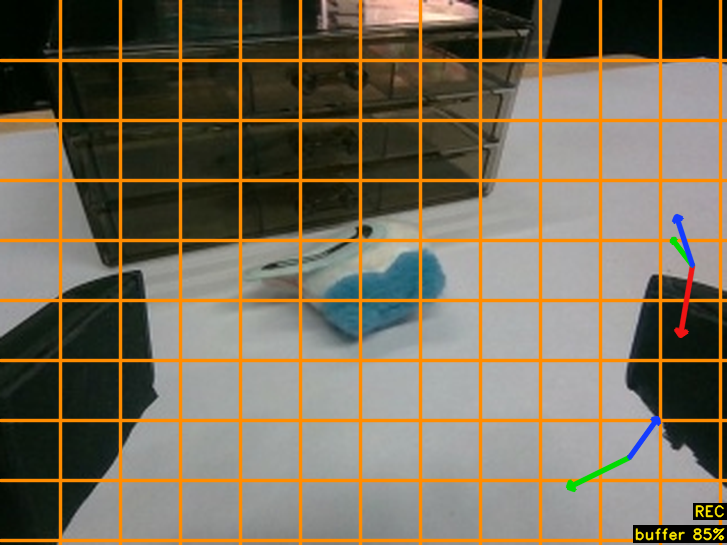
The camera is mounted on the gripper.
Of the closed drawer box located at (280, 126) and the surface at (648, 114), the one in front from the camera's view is the closed drawer box located at (280, 126).
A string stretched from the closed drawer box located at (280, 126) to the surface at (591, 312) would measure 17.8 centimeters.
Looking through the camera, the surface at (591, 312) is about 24.6 centimeters away.
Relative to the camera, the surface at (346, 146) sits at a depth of 25.6 centimeters.
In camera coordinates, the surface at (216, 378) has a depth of 19.7 centimeters.
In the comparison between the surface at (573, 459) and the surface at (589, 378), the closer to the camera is the surface at (573, 459).
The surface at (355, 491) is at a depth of 16.6 centimeters.
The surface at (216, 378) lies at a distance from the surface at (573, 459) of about 13.9 centimeters.
